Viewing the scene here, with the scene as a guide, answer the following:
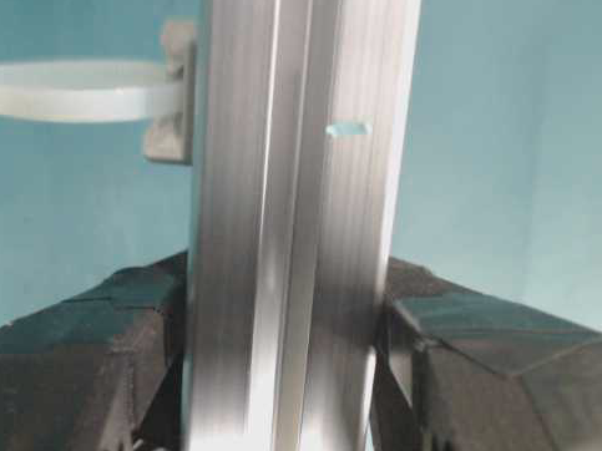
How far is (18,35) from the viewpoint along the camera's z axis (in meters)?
0.381

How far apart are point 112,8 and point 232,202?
295 mm

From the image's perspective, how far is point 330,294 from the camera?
121 mm

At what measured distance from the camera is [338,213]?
4.65 inches

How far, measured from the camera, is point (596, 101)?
1.310 feet

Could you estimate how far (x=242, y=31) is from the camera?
0.112 meters

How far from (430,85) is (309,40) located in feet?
0.961

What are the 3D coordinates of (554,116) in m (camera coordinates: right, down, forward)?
(0.127, -0.055, 0.401)

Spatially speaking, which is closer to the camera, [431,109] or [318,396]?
[318,396]

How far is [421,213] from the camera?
411mm

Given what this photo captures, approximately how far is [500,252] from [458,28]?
4.61 inches

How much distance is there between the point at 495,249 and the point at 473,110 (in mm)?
74

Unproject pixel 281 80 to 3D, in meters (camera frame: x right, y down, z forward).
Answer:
(-0.003, -0.021, 0.114)

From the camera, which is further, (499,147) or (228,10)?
(499,147)

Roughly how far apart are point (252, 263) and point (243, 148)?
0.017 meters

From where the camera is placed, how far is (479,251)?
0.416 m

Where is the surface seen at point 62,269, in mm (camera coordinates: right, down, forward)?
(-127, 24, 421)

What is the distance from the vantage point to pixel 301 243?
0.119m

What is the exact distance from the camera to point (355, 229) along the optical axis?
119mm

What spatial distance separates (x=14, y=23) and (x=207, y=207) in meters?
0.308
